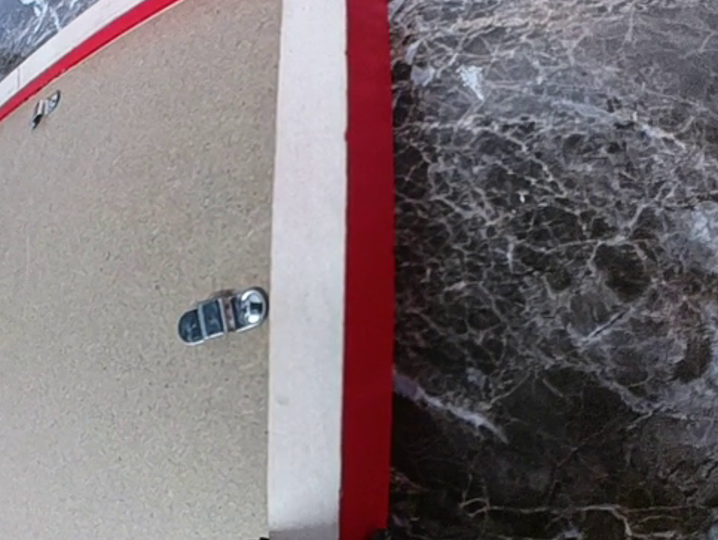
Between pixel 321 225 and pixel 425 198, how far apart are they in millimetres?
23

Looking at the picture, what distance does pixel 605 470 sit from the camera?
7.8 cm

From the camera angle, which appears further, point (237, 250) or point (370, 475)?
point (237, 250)

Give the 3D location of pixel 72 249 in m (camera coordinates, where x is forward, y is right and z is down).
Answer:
(0.146, -0.092, -0.008)

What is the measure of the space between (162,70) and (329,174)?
0.079m

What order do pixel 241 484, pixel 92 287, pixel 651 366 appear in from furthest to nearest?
pixel 92 287, pixel 241 484, pixel 651 366

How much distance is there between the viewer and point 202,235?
0.388ft

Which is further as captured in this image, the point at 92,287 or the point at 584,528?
the point at 92,287

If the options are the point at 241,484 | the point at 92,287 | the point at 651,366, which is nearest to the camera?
the point at 651,366

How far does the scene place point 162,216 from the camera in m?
0.126

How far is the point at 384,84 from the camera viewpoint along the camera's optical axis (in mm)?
104

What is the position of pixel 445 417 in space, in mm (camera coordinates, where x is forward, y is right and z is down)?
(93, 17, 28)

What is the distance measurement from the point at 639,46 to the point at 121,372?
14.7 cm

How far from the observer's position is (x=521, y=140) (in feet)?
0.304

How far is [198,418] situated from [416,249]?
6.4cm

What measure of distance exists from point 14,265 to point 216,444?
12.5 cm

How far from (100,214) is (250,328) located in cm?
7.0

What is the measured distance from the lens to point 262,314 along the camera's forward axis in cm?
10.6

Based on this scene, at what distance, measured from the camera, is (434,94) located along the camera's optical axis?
102 millimetres

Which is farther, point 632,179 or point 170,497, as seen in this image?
point 170,497

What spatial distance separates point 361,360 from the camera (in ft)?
0.294

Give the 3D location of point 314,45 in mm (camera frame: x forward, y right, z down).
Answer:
(98, -9, -46)

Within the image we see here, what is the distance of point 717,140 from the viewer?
74mm
